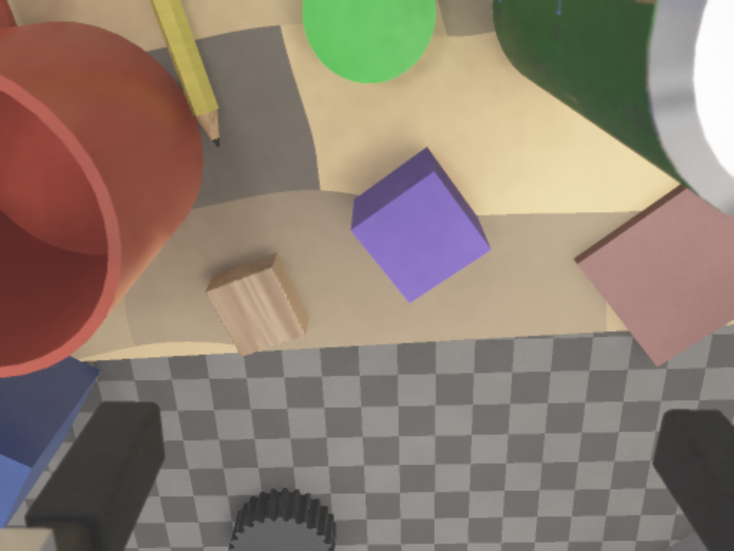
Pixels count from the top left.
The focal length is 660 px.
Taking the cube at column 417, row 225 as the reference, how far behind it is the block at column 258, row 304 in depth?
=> Something like 1.2 inches.
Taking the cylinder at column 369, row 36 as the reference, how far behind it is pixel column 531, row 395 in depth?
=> Something like 3.1 inches.
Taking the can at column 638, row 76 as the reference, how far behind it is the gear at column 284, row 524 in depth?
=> Something like 7.2 inches.
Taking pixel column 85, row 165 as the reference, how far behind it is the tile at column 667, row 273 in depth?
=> Something like 3.4 inches.
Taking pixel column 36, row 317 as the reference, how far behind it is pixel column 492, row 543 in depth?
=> Something like 4.1 inches.
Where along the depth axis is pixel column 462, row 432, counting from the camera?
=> Around 10.6 inches.
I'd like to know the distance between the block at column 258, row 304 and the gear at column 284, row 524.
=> roughly 3.9 inches
